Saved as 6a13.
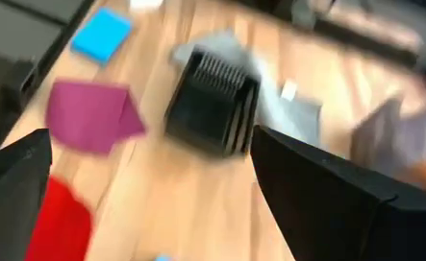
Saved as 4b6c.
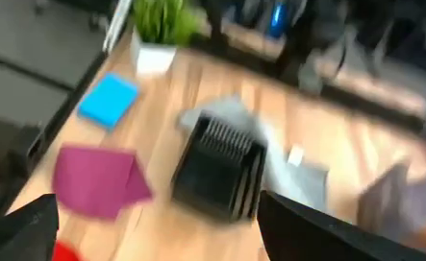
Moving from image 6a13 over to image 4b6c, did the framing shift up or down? Up.
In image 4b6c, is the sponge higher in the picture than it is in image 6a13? No.
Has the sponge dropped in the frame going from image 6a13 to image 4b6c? Yes.
